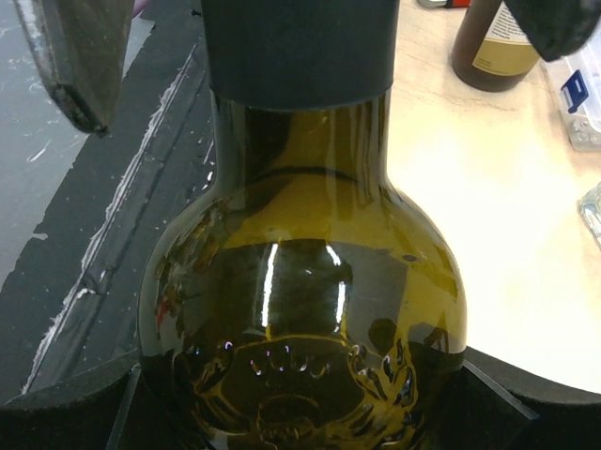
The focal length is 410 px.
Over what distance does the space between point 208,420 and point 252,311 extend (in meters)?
0.024

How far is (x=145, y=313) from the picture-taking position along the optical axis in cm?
8.6

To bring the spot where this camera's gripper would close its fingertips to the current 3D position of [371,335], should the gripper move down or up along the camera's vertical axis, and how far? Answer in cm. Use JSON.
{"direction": "up", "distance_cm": 1.8}

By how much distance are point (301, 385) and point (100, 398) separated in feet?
0.120

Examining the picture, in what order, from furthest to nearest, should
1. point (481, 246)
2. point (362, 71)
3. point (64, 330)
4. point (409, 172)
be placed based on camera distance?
point (409, 172), point (481, 246), point (64, 330), point (362, 71)

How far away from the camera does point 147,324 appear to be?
0.280 ft

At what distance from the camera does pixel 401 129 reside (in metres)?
0.357

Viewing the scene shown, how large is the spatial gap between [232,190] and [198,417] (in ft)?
0.143

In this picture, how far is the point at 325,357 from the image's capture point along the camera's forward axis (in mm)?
70

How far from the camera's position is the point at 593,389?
265 millimetres

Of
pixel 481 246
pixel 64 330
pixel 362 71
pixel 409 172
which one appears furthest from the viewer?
pixel 409 172

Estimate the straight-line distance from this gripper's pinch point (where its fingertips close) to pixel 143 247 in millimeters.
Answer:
198

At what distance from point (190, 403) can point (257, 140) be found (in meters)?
0.051

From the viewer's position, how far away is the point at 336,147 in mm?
70

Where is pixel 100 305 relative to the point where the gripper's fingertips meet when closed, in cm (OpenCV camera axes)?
(-14.0, 1.8, 13.9)

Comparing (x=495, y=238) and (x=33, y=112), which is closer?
(x=495, y=238)

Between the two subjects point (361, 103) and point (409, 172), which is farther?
point (409, 172)

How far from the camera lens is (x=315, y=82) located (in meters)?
0.063

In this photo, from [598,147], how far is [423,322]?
0.358m

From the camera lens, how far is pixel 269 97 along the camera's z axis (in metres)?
0.065

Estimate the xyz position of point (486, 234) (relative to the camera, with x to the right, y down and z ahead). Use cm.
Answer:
(14.5, 0.8, 31.4)

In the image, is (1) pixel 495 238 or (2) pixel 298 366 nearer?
(2) pixel 298 366

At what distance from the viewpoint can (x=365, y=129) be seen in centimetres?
7.1

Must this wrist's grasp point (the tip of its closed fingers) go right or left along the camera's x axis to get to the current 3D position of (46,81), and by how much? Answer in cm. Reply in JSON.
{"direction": "left", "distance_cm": 4.3}

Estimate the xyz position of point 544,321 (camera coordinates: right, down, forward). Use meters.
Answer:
(0.175, 0.069, 0.285)

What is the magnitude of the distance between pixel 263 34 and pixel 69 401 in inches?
2.70

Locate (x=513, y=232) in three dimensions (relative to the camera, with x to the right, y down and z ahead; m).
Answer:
(0.167, 0.006, 0.314)
